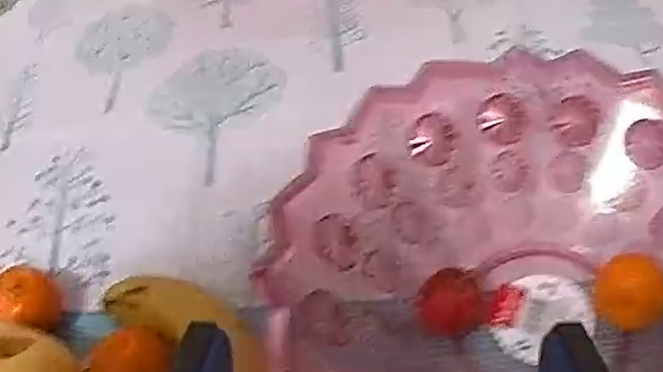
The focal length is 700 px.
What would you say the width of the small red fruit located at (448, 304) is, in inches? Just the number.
1.4
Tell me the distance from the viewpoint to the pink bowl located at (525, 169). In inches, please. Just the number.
15.7
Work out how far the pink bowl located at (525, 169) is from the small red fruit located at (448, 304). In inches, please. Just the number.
4.0
